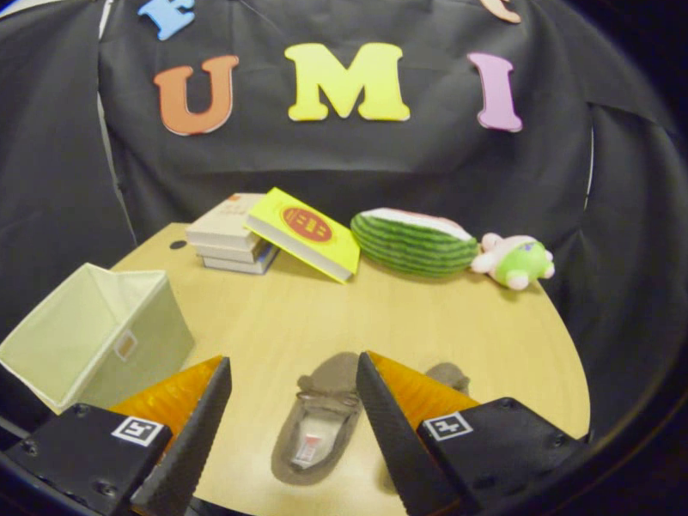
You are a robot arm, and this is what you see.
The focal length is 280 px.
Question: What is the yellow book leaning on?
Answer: A stack of other books

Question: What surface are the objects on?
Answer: They are on a light wooden table.

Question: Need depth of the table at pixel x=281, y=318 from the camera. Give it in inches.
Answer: around 20.1 inches

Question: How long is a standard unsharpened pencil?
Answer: About 19 cm

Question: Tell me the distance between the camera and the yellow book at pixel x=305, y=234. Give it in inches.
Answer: around 24.1 inches

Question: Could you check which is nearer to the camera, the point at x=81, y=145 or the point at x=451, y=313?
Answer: the point at x=451, y=313

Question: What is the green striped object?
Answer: It looks like a watermelon-shaped plush or cushion.

